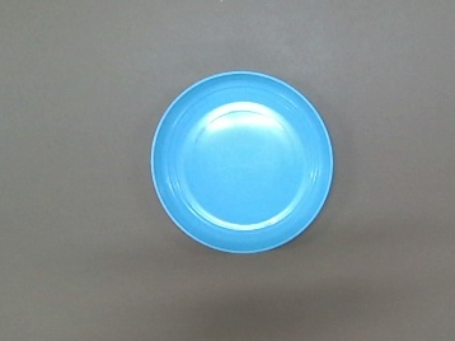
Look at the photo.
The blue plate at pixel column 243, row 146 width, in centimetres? It's about 20 cm across.
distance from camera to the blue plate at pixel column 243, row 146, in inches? Looks like 22 in.
